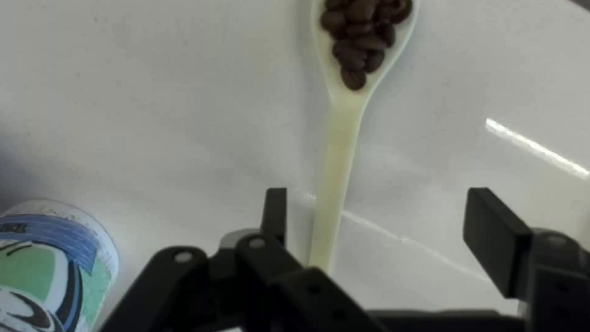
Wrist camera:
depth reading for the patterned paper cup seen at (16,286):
6.2 in
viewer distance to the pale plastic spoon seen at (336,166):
7.4 in
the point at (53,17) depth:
6.7 in
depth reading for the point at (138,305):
3.8 in
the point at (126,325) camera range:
3.6 in
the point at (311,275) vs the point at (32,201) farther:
the point at (32,201)
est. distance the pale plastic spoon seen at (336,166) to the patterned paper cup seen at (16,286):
4.9 in
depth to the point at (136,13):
6.6 in
